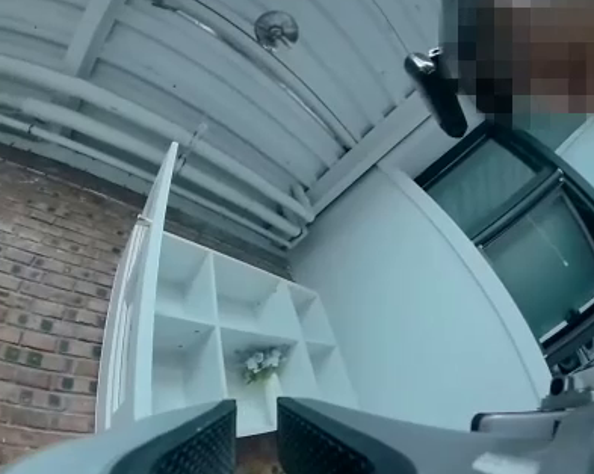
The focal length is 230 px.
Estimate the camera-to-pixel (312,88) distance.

4.9 ft

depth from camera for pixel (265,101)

4.9 ft

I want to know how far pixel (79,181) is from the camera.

2.9 ft

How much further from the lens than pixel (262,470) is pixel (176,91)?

2.1 ft

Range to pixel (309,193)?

6.5 ft

